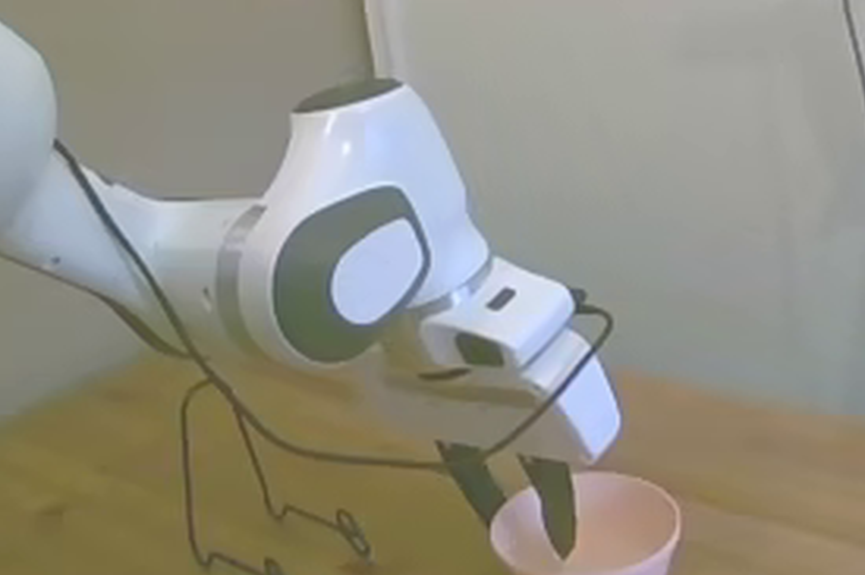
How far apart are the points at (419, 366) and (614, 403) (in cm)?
12.0
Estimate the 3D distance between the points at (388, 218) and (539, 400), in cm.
15.5
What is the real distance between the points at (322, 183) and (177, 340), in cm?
13.6
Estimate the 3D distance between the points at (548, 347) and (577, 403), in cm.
3.7
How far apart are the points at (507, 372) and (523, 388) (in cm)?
2.4
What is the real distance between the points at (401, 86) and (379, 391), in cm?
23.6
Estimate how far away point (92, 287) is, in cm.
69.5
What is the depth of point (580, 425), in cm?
72.5
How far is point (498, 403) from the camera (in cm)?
76.6
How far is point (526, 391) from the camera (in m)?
0.746
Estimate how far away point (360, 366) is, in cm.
84.2
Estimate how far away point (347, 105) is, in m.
0.700
